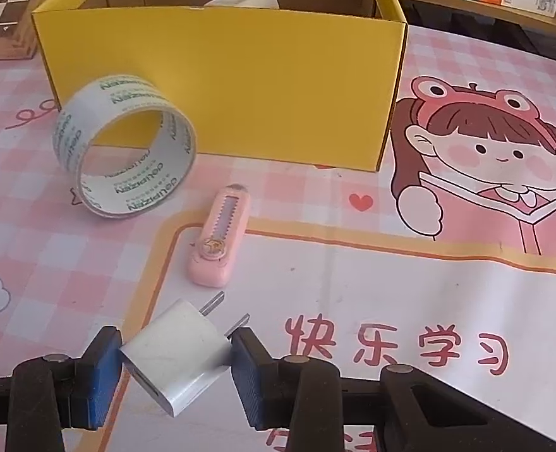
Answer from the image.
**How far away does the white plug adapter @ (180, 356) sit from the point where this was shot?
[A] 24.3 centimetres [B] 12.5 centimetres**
B

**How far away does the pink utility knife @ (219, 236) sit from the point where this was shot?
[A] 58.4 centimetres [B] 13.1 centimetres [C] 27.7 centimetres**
C

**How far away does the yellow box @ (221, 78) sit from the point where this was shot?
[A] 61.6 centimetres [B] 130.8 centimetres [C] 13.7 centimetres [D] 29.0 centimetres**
D

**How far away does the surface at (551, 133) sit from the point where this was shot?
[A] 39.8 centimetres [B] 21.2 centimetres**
A

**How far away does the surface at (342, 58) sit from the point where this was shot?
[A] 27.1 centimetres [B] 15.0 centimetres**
A

